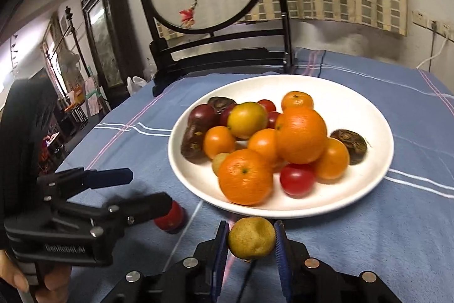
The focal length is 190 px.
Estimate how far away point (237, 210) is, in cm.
13.2
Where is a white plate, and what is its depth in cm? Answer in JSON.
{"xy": [370, 114], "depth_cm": 20.0}
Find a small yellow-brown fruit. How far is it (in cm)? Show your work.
Location: (251, 238)
Endpoints: (251, 217), (251, 260)
Span in pixels = 260 - 217 = 43 px
True span ≈ 2.5 cm
Distance = focal length × true span / span in pixels = 190 × 2.5 / 43 = 11.0 cm
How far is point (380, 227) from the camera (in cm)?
13.6
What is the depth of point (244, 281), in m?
0.13
